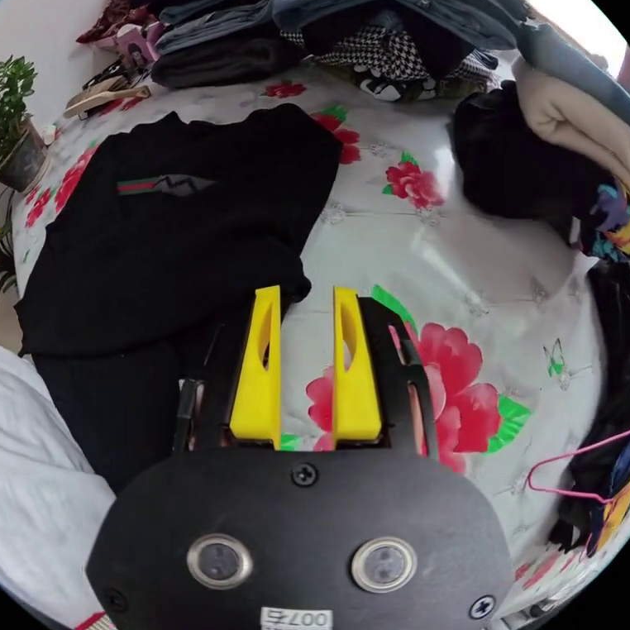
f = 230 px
Input: Tell me the depth offset from the spot at (471, 460) to the spot at (198, 131).
Output: About 3.1 inches
Input: Give me the range from the camera to the spot at (374, 245).
Output: About 8.9 inches
Input: what is distance between the spot at (198, 131) and the spot at (435, 232)
Output: About 14.4 inches
Input: Estimate the camera's range to the spot at (254, 387).
Output: About 2.8 inches
Input: How far away from the viewer does the spot at (435, 232) sit?
Output: About 9.0 inches
